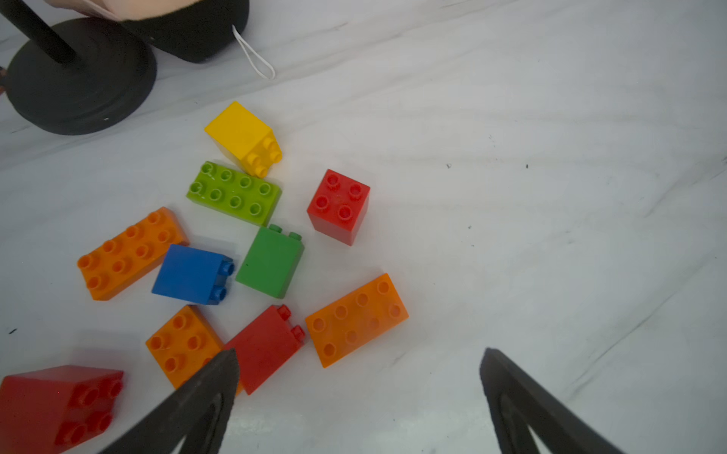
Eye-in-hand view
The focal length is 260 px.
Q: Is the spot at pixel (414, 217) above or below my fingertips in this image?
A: above
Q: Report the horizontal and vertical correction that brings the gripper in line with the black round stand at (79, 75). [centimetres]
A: left: 23.2 cm, up: 9.4 cm
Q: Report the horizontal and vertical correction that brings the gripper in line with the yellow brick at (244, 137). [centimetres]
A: left: 8.3 cm, up: 5.6 cm
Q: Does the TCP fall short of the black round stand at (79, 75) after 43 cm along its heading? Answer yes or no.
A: no
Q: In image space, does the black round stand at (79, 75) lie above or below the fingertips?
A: above
